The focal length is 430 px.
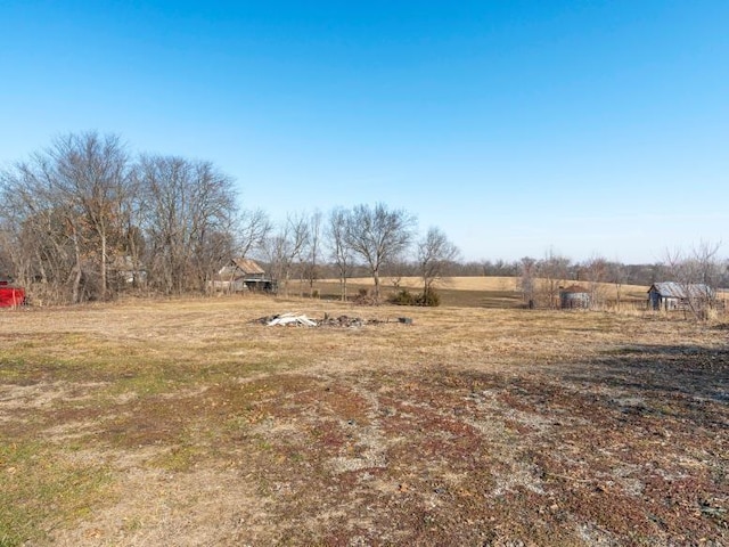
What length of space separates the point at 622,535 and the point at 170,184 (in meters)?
38.3

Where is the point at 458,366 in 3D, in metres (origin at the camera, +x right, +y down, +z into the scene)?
(1.95, 1.92, 8.91)

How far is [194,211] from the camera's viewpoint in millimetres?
36656

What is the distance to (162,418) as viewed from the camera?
5480mm

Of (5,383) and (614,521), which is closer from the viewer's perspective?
(614,521)

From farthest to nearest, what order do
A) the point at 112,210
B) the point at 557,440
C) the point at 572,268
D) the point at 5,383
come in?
the point at 572,268, the point at 112,210, the point at 5,383, the point at 557,440

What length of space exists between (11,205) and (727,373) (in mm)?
33770

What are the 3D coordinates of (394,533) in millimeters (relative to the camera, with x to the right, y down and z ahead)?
(208, 1796, 2971)

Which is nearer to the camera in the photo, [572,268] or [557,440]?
[557,440]

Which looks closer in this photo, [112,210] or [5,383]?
[5,383]

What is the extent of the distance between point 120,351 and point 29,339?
400 cm

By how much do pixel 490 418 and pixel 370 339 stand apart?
300 inches

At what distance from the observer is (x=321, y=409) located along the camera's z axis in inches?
231

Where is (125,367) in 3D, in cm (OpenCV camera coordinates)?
(-473, 186, 854)

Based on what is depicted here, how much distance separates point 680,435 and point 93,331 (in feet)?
50.8

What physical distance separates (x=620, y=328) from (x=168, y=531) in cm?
1629

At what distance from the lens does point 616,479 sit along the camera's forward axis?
3.76 m

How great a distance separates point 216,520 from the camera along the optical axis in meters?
3.16

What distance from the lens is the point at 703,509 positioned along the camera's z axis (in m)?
3.22

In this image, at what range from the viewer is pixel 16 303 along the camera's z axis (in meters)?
21.8

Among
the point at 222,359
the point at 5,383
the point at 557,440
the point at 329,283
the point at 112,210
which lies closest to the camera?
the point at 557,440

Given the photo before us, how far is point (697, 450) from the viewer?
14.3 feet

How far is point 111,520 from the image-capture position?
10.3 ft
